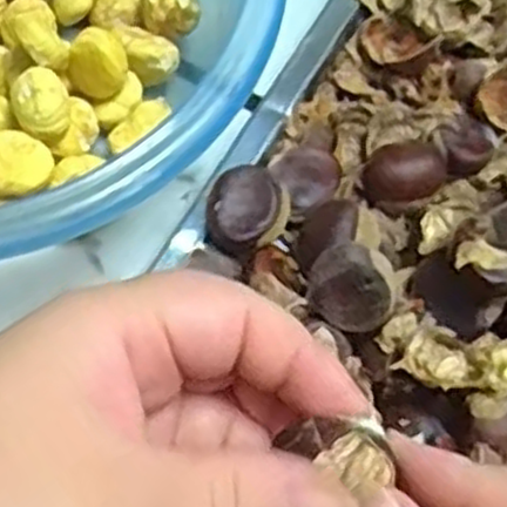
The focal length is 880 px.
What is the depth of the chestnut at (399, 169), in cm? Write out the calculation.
Opposite edges: (360, 176), (448, 176)
True size ≈ 3.1 cm
Size in the image = 448 − 360 = 88 px
Depth = focal length × true size ÷ size in the image = 880 × 3.1 ÷ 88 = 31.0 cm
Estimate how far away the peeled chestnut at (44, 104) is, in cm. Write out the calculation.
Opposite edges: (43, 66), (44, 141)
True size ≈ 2.7 cm
Size in the image = √((44 − 43)² + (141 − 66)²) = 75 px
Depth = focal length × true size ÷ size in the image = 880 × 2.7 ÷ 75 = 31.7 cm
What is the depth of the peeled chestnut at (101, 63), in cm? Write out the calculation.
Opposite edges: (96, 27), (96, 101)
True size ≈ 2.7 cm
Size in the image = 101 − 27 = 74 px
Depth = focal length × true size ÷ size in the image = 880 × 2.7 ÷ 74 = 32.1 cm
